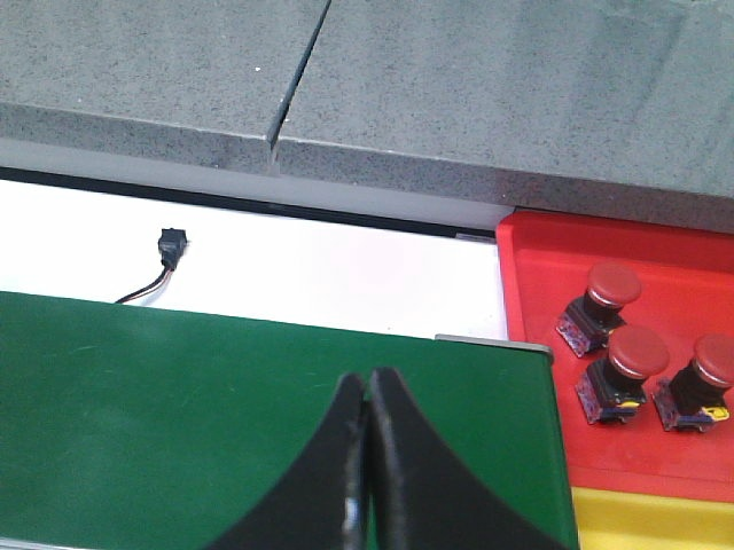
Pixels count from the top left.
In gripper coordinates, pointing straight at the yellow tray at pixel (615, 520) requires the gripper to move down.
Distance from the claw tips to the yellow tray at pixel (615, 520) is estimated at 31.4 centimetres.
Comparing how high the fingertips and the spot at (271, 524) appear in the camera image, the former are higher.
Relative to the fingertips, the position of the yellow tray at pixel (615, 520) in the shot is lower.
